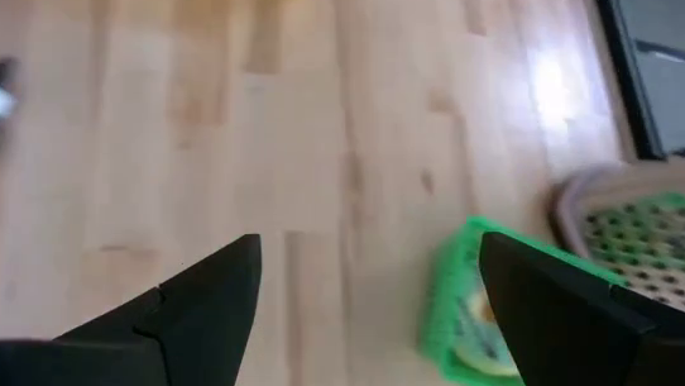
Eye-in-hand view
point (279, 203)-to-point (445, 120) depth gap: 7 centimeters
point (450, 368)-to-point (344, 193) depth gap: 6 centimeters
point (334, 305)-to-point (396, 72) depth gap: 8 centimeters
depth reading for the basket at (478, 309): 30 centimeters
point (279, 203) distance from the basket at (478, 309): 17 centimeters
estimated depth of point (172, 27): 32 centimeters
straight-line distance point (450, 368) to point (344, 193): 15 centimeters
